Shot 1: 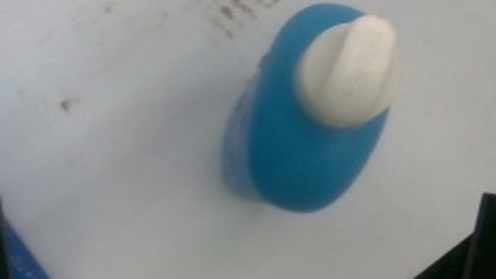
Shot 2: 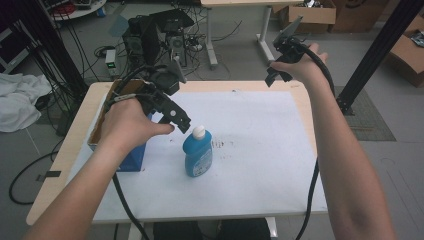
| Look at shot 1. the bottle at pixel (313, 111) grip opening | 51 millimetres |
